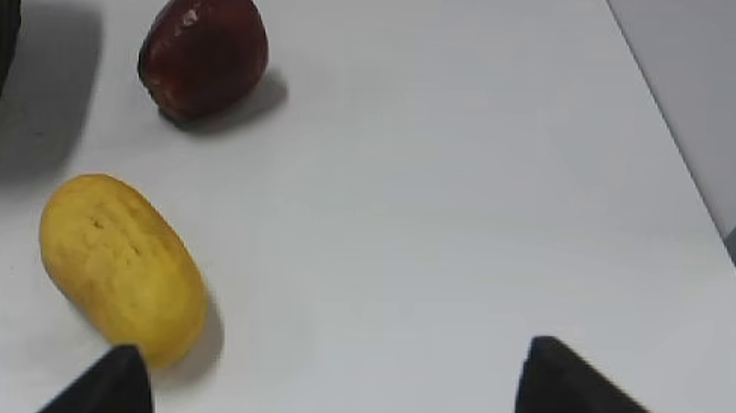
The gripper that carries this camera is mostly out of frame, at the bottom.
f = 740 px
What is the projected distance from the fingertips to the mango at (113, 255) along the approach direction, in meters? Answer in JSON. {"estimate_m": 0.212}
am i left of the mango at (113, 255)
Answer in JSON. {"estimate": false}
